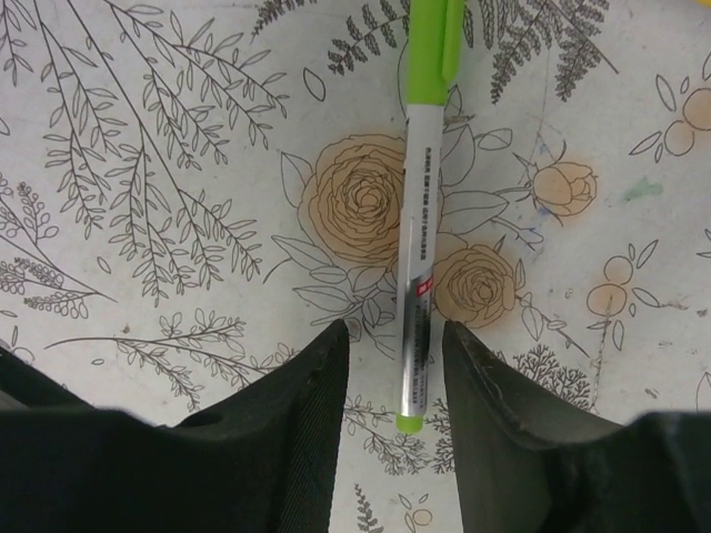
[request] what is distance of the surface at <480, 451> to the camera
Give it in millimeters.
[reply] around 80 mm
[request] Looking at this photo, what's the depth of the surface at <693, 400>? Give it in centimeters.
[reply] around 15.1 cm
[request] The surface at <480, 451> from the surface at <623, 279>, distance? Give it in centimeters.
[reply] around 9.2 cm
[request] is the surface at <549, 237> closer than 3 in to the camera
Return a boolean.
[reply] false
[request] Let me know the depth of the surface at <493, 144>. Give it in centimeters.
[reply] around 13.4 cm
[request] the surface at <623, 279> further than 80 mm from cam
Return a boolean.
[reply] true
